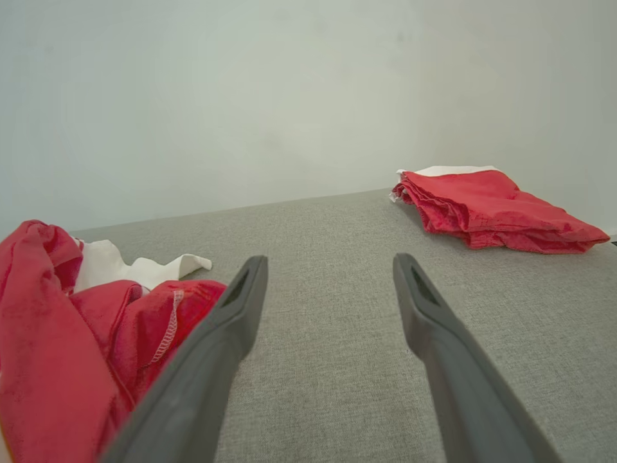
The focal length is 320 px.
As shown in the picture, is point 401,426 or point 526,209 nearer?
point 401,426

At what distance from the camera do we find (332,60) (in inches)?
21.74

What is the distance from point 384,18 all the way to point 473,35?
16.3 centimetres

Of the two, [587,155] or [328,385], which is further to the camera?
[587,155]

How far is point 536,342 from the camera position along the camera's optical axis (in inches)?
7.60

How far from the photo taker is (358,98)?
57.7 cm

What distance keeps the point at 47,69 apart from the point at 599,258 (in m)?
0.804

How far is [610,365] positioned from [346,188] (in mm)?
517

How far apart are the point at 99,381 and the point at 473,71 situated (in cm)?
67.7

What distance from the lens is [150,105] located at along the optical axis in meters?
0.575

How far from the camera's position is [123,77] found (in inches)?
21.89

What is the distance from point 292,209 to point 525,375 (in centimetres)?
32.7

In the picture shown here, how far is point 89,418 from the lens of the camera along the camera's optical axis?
0.135m

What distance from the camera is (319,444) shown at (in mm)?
162

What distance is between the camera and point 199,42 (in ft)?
1.768

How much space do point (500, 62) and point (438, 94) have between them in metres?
0.125

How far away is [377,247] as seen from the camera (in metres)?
0.310

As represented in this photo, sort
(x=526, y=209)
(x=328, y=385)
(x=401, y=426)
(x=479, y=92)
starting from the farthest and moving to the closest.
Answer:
(x=479, y=92)
(x=526, y=209)
(x=328, y=385)
(x=401, y=426)

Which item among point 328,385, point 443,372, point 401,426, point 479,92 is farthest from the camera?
point 479,92

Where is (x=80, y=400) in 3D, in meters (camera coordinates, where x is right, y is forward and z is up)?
(-0.102, 0.141, -0.076)

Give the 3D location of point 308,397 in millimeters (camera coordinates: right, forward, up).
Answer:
(-1, 185, -101)

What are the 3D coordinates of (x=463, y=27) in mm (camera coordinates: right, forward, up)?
(267, 533, 353)

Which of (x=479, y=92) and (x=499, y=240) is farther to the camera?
(x=479, y=92)
